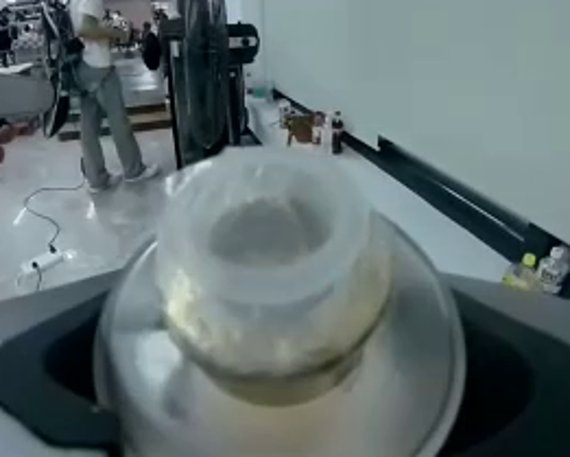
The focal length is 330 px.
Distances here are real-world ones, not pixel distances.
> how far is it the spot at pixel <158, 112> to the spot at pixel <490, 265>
3.49m
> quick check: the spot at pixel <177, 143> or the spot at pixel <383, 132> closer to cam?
the spot at pixel <383, 132>
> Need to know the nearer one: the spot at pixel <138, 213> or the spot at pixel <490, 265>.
the spot at pixel <490, 265>
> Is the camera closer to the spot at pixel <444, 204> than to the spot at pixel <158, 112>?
yes
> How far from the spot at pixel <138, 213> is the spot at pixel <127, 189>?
0.37m
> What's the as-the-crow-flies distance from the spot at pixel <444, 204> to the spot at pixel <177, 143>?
1.87m
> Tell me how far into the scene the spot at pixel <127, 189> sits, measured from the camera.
2.32m
